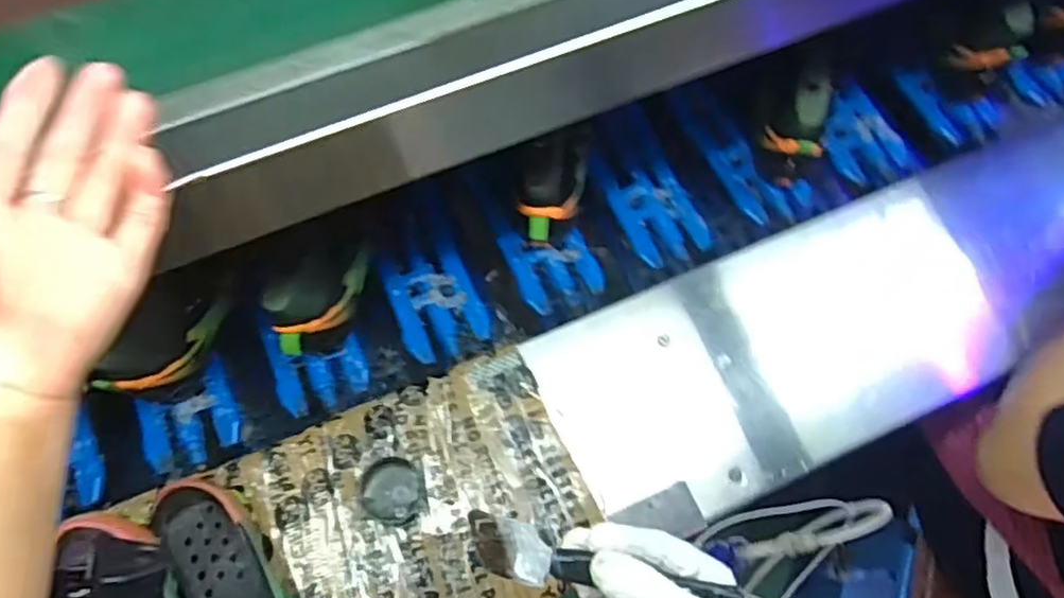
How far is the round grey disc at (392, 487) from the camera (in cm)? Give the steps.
Edge pixels: (392, 457), (392, 526)
Real size ≈ 6.6 cm
Apparent size = 526 − 457 = 69 px
Focal length ≈ 700 px
Distance = focal length × real size ÷ apparent size = 700 × 6.6 ÷ 69 = 67.0 cm
